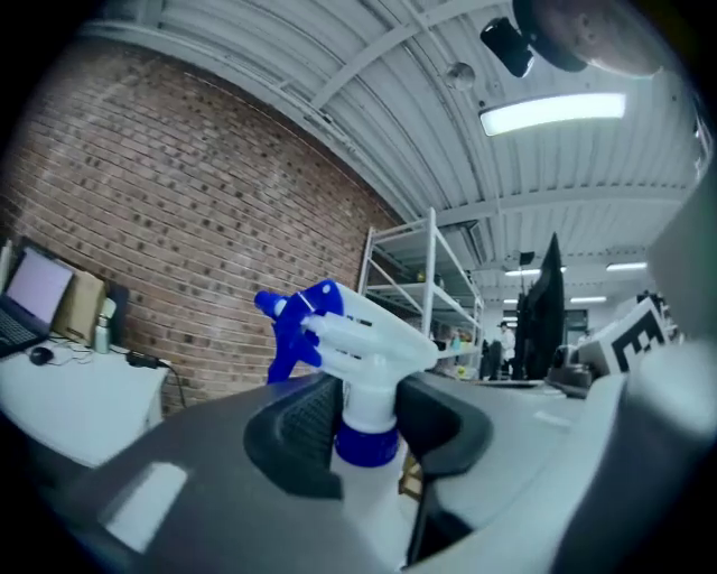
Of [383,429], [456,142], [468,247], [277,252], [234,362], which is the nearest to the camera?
[383,429]

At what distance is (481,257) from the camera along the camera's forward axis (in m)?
2.430

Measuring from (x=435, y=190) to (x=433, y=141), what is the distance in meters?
0.663

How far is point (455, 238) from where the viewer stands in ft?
7.180

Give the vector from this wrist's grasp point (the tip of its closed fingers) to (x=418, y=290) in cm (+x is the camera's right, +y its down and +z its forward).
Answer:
(38.5, -1.7, 101.0)

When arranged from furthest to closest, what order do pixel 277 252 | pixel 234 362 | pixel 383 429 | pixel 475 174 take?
pixel 475 174 → pixel 277 252 → pixel 234 362 → pixel 383 429

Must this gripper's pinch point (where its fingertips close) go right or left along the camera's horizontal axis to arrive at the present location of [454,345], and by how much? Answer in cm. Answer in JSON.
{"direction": "right", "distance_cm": 97.0}

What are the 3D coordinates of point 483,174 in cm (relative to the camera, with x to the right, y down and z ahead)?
(134.2, -122.3, 141.5)

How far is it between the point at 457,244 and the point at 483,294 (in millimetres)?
2539

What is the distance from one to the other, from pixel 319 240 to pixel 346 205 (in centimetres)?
44.6

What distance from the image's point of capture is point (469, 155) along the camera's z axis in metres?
1.269

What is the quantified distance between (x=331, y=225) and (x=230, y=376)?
3.880 feet

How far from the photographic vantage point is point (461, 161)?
138.0 centimetres

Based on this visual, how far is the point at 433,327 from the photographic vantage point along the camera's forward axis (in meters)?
2.440

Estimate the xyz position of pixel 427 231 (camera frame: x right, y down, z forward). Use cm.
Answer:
(47.3, -38.6, 112.8)

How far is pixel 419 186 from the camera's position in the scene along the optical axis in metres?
1.868

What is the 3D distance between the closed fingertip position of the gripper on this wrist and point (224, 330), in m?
0.954

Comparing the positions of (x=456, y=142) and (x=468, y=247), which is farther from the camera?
(x=468, y=247)

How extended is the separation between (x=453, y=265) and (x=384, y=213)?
898mm

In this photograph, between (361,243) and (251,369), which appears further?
(361,243)

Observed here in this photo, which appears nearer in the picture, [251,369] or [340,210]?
[251,369]

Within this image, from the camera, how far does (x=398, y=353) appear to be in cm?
7.8

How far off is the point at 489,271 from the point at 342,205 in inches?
143.24

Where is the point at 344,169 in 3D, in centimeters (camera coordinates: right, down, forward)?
(-14.9, -104.9, 135.2)

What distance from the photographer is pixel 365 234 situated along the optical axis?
1.521 m

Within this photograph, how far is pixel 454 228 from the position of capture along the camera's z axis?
2119 millimetres

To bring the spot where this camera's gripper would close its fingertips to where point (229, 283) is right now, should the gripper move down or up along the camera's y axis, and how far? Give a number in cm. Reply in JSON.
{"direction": "up", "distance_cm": 6.7}
